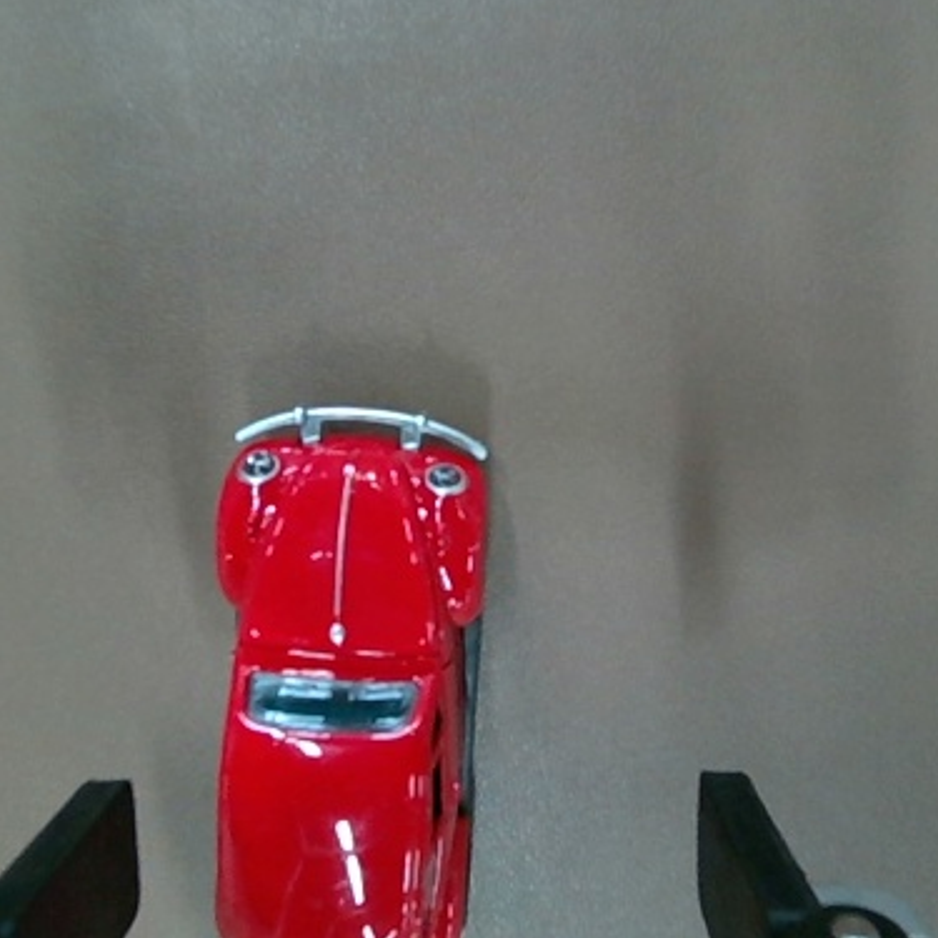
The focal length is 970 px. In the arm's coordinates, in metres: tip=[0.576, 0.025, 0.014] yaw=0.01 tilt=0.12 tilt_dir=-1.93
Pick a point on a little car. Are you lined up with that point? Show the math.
Little car: at (338, 726)
Spot straight below the gripper: (422, 797)
Error right in the picture ≈ -0.011 m
Error up in the picture ≈ 0.020 m
Picture right, in the arm's axes = (cos(yaw), sin(yaw)) = (cos(0.01), sin(0.01)) = (1.000, 0.010)
Picture up, in the arm's axes = (-sin(yaw), cos(yaw)) = (-0.010, 1.000)
Move = error right × picture right + error up × picture up = -0.011 × (1.000, 0.010) + 0.020 × (-0.010, 1.000) = (-0.011, 0.020) m
Goal = tip + move = (0.576, 0.025) + (-0.011, 0.020) = (0.565, 0.045) m
Distance to move = √((-0.011)² + 0.020²) = 0.023 m
Lined up (within 0.02 m)? 0.023 ≥ 0.02, so no
